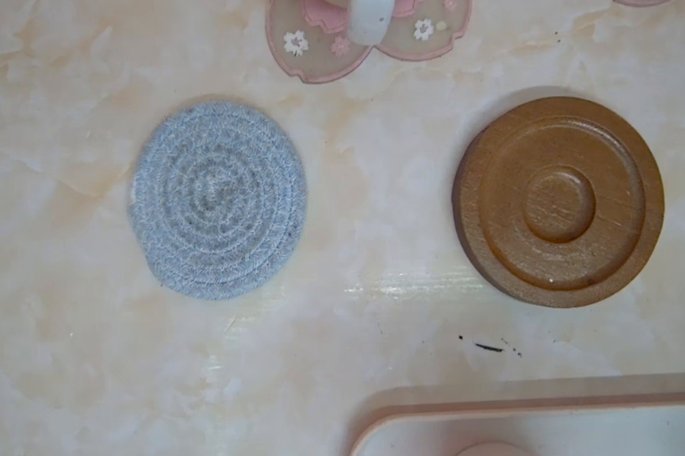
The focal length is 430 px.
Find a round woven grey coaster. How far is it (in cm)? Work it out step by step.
Location: (217, 187)
Opposite edges: (181, 110), (255, 287)
Size in the image = √((255 - 181)² + (287 - 110)²) = 192 px
True size ≈ 10.6 cm
Distance = focal length × true size / size in the image = 430 × 10.6 / 192 = 23.7 cm
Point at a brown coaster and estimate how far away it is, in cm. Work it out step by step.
Location: (559, 190)
Opposite edges: (508, 112), (610, 295)
Size in the image = √((610 - 508)² + (295 - 112)²) = 210 px
True size ≈ 10.9 cm
Distance = focal length × true size / size in the image = 430 × 10.9 / 210 = 22.3 cm
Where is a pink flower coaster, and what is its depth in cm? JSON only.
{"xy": [316, 54], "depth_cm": 25.3}
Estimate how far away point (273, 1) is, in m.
0.256
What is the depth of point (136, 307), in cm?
25.7
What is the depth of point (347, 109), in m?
0.254
